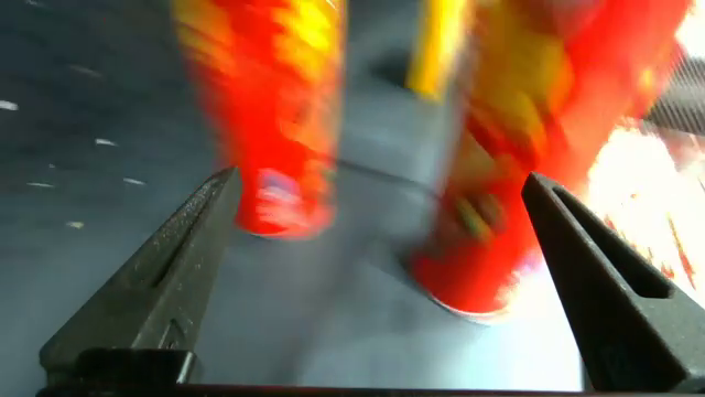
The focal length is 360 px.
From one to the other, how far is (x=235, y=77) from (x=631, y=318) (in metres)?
0.183

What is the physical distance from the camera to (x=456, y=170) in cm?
17.2

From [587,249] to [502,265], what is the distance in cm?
9.4

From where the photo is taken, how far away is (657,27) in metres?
0.118

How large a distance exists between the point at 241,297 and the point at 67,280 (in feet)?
0.323

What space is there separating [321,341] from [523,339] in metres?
0.106

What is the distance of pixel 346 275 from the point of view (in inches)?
8.47

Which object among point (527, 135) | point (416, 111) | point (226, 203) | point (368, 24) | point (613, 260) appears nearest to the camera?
point (613, 260)

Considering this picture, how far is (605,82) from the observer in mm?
128

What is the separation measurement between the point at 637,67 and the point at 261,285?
7.73 inches

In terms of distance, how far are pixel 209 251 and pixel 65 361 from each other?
0.043 m

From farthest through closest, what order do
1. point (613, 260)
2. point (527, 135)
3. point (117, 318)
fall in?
point (527, 135), point (613, 260), point (117, 318)

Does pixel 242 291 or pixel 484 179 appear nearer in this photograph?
pixel 484 179

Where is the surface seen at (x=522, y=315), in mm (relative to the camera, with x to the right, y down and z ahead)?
(93, 64, 198)

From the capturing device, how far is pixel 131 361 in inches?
2.38

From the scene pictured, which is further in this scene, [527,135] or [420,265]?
[420,265]

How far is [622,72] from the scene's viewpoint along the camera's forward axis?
0.413 ft

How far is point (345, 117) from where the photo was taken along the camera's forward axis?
14.97 inches

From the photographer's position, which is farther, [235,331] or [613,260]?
[235,331]

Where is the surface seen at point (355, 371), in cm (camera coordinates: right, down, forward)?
(0.1, 8.1, 16.9)

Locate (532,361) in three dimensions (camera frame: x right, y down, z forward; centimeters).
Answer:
(8.9, 8.0, 17.7)

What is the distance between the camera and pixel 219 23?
0.171m

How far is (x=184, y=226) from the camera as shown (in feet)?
0.303
